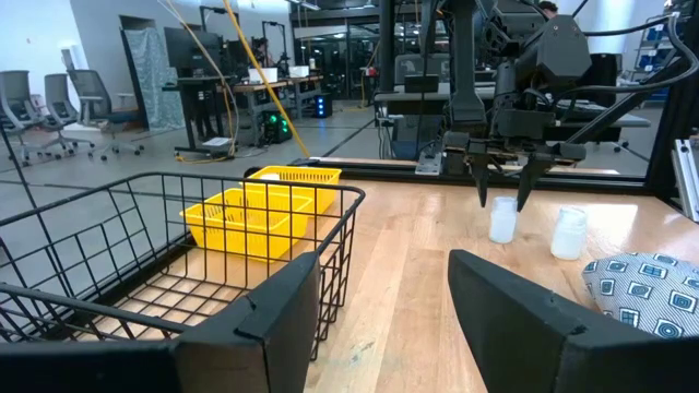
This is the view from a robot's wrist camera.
how far r the fingers from the small white bottle at [504, 214]
1. 37.2 inches 2. 11.7 inches 3. 25.3 inches 4. 17.2 inches

4.

Would lining up on the yellow basket at [222, 216] mean heading right?
1. Yes 2. No

2.

After going 20 inches forward, am I still short of the yellow basket at [222, 216]?
1. Yes 2. No

2.

